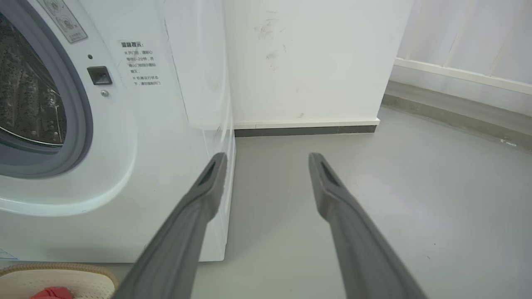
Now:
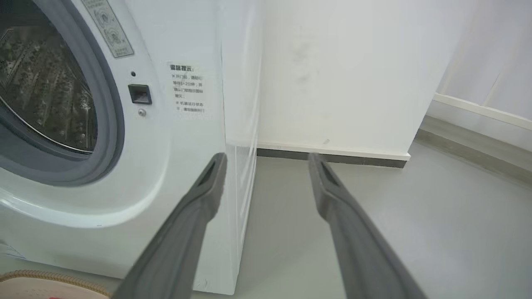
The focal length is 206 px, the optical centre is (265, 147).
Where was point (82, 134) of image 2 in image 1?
[54, 132]
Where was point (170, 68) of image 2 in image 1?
[122, 46]
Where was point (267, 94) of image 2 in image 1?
[237, 74]
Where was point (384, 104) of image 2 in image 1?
[350, 72]
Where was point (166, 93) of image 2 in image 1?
[122, 70]
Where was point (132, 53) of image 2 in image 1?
[85, 36]
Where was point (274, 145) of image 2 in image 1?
[250, 124]
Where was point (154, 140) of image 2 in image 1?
[120, 119]
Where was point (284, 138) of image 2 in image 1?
[259, 117]
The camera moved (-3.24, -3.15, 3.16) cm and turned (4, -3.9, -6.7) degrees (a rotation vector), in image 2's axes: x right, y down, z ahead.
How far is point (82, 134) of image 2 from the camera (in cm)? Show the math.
Same point in image 1: (54, 132)
Lens distortion: too large to triangulate
Depth by eye ≈ 56.4 cm
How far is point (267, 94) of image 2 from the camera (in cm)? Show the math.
Same point in image 1: (237, 74)
Lens distortion: small
Corrected for the turn = (237, 74) rotated by (-4, 3.9, 6.7) degrees = (259, 88)
Parallax in x = 259 − 267 = -8 px, too small to triangulate
Depth by eye ≈ 83.1 cm
